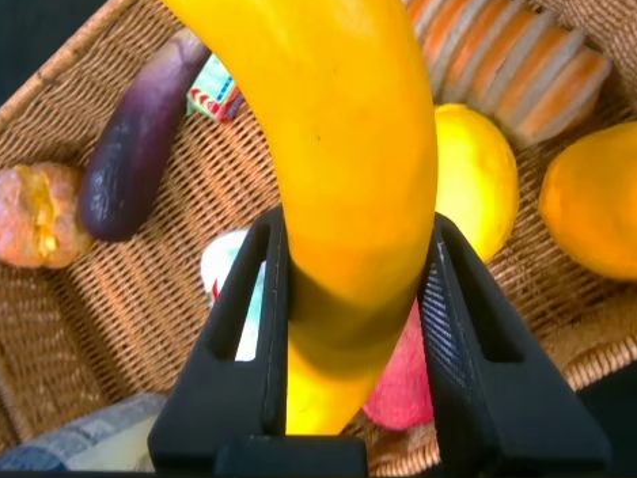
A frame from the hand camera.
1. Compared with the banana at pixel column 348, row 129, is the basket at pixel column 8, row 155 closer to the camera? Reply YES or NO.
NO
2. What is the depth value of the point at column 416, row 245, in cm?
9.9
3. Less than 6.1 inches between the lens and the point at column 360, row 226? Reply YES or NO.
YES
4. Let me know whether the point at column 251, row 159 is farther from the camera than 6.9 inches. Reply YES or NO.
YES
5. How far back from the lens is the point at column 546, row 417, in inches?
2.7
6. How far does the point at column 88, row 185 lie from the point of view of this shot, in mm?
281
